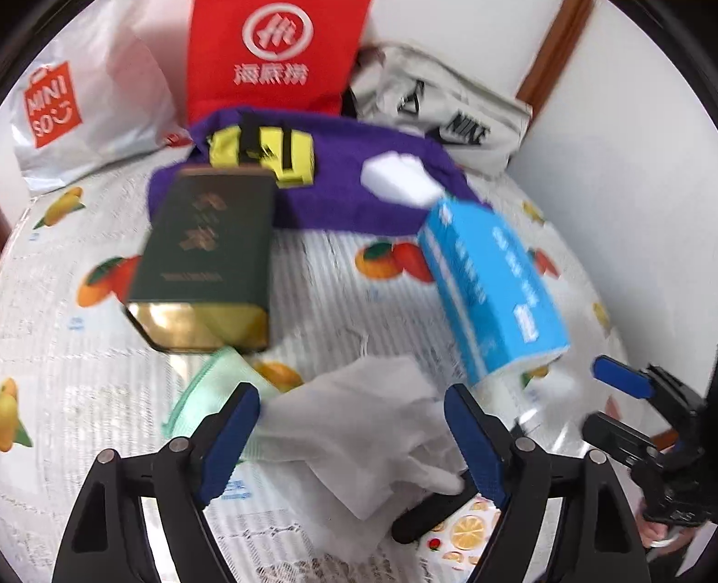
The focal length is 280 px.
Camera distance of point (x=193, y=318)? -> 12.3 cm
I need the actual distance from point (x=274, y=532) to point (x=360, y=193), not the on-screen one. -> 30.9 cm
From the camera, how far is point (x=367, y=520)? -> 12.5 cm
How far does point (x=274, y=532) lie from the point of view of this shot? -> 10.8 cm
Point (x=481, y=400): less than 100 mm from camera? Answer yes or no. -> No
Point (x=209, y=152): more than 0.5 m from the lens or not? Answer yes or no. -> No
